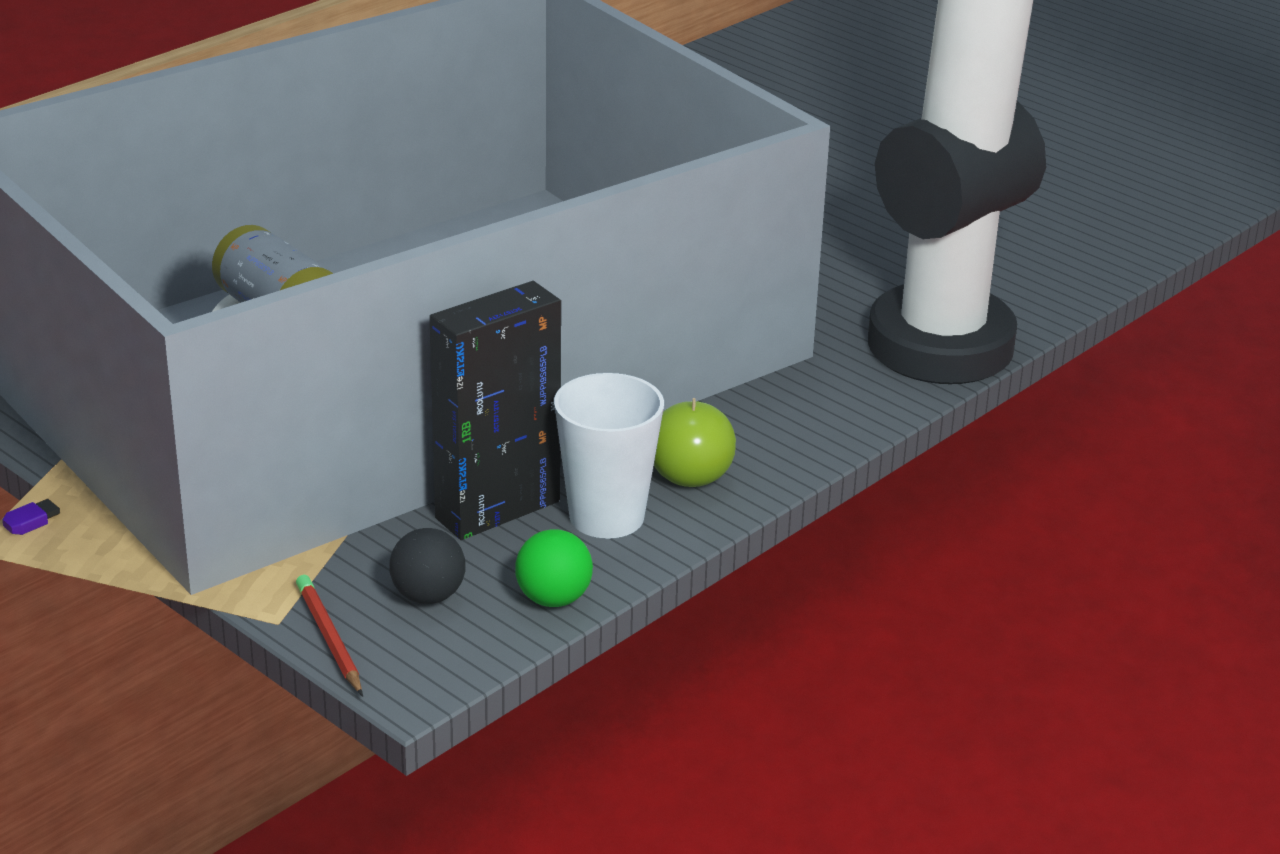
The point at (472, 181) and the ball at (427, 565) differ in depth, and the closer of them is the ball at (427, 565).
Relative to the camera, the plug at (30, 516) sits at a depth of 1.7 meters.
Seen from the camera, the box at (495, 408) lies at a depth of 1.7 meters.
